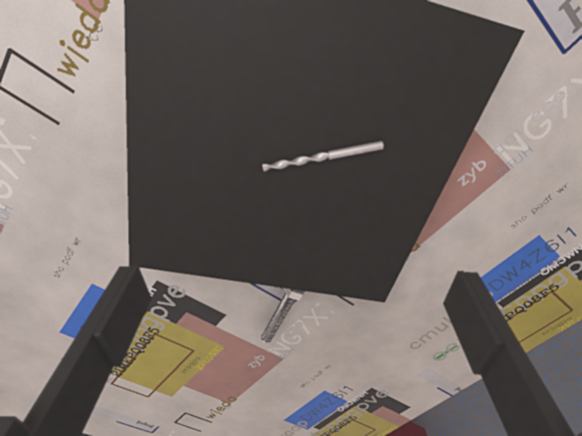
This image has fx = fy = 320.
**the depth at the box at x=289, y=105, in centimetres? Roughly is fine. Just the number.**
16

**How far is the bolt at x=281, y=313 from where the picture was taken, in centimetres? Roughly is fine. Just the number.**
25

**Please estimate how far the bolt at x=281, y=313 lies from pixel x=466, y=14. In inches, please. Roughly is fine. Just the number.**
9

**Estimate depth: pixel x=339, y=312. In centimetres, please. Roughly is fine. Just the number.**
27

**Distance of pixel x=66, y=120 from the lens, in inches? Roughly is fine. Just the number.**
7

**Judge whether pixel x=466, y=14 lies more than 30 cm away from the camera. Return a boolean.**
false

